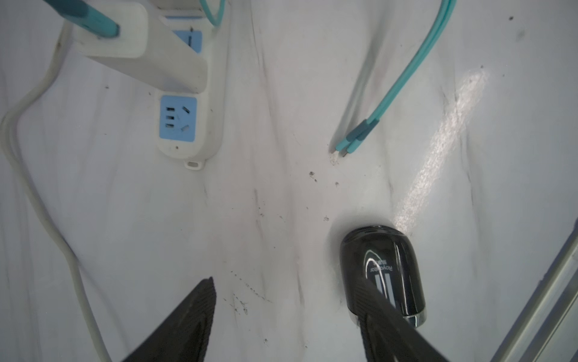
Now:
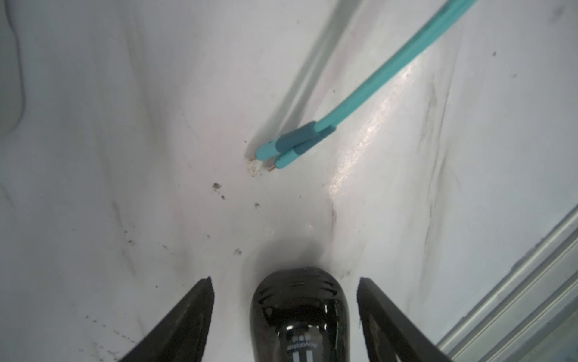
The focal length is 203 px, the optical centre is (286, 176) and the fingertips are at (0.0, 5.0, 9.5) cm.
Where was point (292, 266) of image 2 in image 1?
[365, 225]
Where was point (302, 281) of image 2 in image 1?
[374, 229]
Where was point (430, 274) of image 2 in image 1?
[487, 234]
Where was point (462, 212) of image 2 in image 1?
[498, 176]
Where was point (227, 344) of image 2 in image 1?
[320, 300]
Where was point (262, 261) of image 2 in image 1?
[343, 225]
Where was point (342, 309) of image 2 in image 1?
[407, 246]
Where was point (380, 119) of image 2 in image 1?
[411, 118]
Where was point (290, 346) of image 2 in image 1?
[372, 268]
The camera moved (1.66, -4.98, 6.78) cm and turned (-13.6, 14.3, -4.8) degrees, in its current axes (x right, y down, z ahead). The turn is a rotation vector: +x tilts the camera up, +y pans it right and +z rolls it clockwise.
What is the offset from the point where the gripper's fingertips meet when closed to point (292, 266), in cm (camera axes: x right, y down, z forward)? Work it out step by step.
Same point in image 1: (365, 225)
Lens distortion: small
With the camera's turn undone = (365, 225) rotated by (13.6, -14.3, 4.8) degrees = (307, 178)
Parallax in y = 178 − 266 = -88 px
Pixels from centre = 178 − 176 = 2 px
Depth = (focal length × move down − pixels from centre × move ahead) / parallax = (203 × (-4.98) − 2 × 6.78) / (-88) = (-1010.94 − 13.56) / (-88) = -1024.5 / (-88) = 11.6 cm
Right of the camera ≈ 0.4 cm
Down from the camera ≈ 4.8 cm
From the fingertips = (right, down, depth) − fingertips = (0.4, 4.8, 11.6) − (0.0, 5.0, 9.5) = (0.4, -0.2, 2.1) cm
Is that point where the fingertips would close? no
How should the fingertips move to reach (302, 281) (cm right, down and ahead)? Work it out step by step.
Same point in image 1: (374, 229)
Lens distortion: small
With the camera's turn undone = (374, 229) rotated by (13.6, -14.3, 4.8) degrees = (314, 182)
Parallax in y = 182 − 281 = -99 px
Pixels from centre = 182 − 176 = 6 px
Depth = (focal length × move down − pixels from centre × move ahead) / parallax = (203 × (-4.98) − 6 × 6.78) / (-99) = (-1010.94 − 40.68) / (-99) = -1051.62 / (-99) = 10.6 cm
Right of the camera ≈ 0.8 cm
Down from the camera ≈ 5.1 cm
From the fingertips = (right, down, depth) − fingertips = (0.8, 5.1, 10.6) − (0.0, 5.0, 9.5) = (0.8, 0.1, 1.1) cm
Is that point where the fingertips would close? maybe
